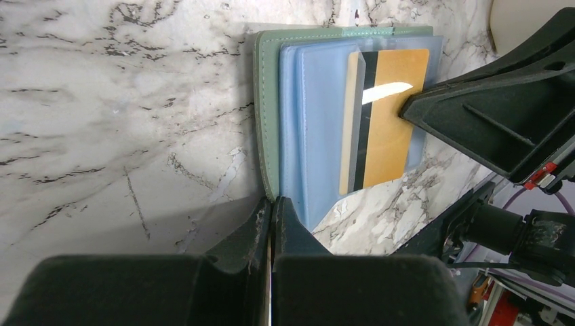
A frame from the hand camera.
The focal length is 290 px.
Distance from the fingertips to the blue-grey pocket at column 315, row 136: 3.9 centimeters.
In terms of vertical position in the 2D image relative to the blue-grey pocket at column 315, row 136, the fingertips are further down.
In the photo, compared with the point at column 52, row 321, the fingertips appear higher.
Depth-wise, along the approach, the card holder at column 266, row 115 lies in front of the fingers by 1.5 centimeters.
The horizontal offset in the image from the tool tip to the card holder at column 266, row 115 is 0.3 centimeters to the left.
